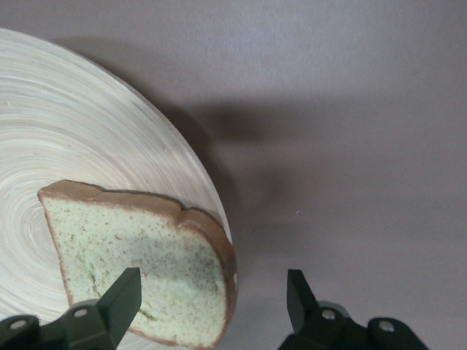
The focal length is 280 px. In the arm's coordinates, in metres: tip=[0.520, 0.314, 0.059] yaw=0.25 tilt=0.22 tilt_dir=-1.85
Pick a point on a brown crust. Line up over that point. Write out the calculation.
Brown crust: pixel (193, 219)
Where the gripper would land: (218, 272)
Error right in the image ≈ -0.015 m
Error up in the image ≈ 0.030 m
Image right, in the arm's axes = (cos(yaw), sin(yaw)) = (cos(0.25), sin(0.25)) = (0.969, 0.247)
Image up, in the arm's axes = (-sin(yaw), cos(yaw)) = (-0.247, 0.969)
Move = error right × image right + error up × image up = -0.015 × (0.969, 0.247) + 0.030 × (-0.247, 0.969) = (-0.022, 0.025) m
New position = tip + move = (0.520, 0.314) + (-0.022, 0.025) = (0.498, 0.339) m
Length of the move = √((-0.022)² + 0.025²) = 0.033 m
Already lined up (within 0.02 m)? 0.033 ≥ 0.02, so no
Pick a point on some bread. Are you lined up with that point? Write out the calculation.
Bread: pixel (106, 232)
Where the gripper would land: (218, 272)
Error right in the image ≈ -0.078 m
Error up in the image ≈ 0.014 m
Image right, in the arm's axes = (cos(yaw), sin(yaw)) = (cos(0.25), sin(0.25)) = (0.969, 0.247)
Image up, in the arm's axes = (-sin(yaw), cos(yaw)) = (-0.247, 0.969)
Move = error right × image right + error up × image up = -0.078 × (0.969, 0.247) + 0.014 × (-0.247, 0.969) = (-0.079, -0.006) m
New position = tip + move = (0.520, 0.314) + (-0.079, -0.006) = (0.441, 0.308) m
Length of the move = √((-0.079)² + (-0.006)²) = 0.079 m
Lined up (within 0.02 m)? 0.079 ≥ 0.02, so no
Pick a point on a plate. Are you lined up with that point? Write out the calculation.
Plate: pixel (75, 124)
Where the gripper would land: (218, 272)
Error right in the image ≈ -0.096 m
Error up in the image ≈ 0.084 m
Image right, in the arm's axes = (cos(yaw), sin(yaw)) = (cos(0.25), sin(0.25)) = (0.969, 0.247)
Image up, in the arm's axes = (-sin(yaw), cos(yaw)) = (-0.247, 0.969)
Move = error right × image right + error up × image up = -0.096 × (0.969, 0.247) + 0.084 × (-0.247, 0.969) = (-0.114, 0.058) m
New position = tip + move = (0.520, 0.314) + (-0.114, 0.058) = (0.406, 0.372) m
Length of the move = √((-0.114)² + 0.058²) = 0.128 m
Lined up (within 0.02 m)? 0.128 ≥ 0.02, so no
